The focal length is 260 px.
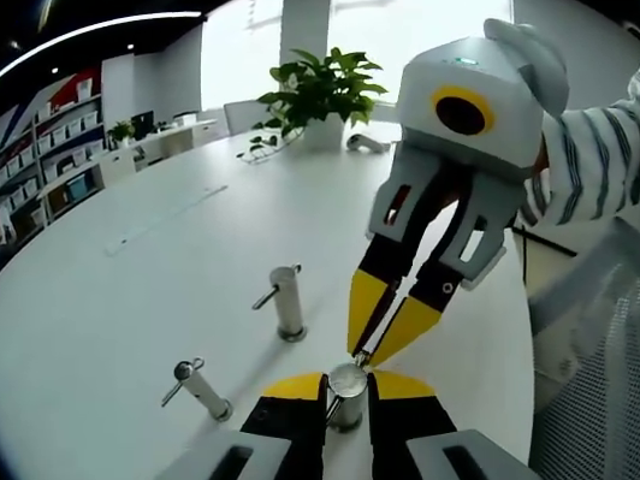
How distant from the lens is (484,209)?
0.114 m

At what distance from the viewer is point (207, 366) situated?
0.181 m

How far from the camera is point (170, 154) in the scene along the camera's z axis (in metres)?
3.142

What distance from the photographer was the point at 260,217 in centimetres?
40.3

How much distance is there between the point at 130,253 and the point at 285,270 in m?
0.315

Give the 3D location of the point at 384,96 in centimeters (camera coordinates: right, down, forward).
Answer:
(59.4, -142.6, 217.3)

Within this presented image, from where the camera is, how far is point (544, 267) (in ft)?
4.978

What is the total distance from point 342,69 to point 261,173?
1.523ft

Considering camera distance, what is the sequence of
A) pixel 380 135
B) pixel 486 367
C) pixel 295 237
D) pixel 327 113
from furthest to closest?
pixel 380 135, pixel 327 113, pixel 295 237, pixel 486 367

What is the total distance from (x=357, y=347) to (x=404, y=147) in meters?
0.121

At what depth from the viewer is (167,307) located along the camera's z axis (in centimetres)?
23.5

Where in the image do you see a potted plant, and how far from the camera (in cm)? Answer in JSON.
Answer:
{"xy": [320, 87], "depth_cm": 71.5}

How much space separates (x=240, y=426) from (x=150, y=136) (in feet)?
11.388

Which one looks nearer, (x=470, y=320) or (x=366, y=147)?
(x=470, y=320)

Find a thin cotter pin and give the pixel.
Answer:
(359, 357)

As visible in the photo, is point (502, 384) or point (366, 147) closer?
point (502, 384)

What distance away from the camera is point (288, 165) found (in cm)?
66.2

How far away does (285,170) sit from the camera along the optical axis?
624mm

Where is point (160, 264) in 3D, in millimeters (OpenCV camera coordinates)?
(-221, 28, 301)
